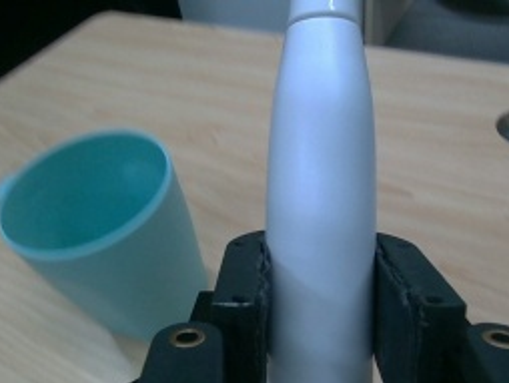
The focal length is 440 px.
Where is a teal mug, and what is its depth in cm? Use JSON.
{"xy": [91, 205], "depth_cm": 26.2}
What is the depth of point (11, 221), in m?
0.21
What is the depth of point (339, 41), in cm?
9.3
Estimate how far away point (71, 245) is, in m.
0.26
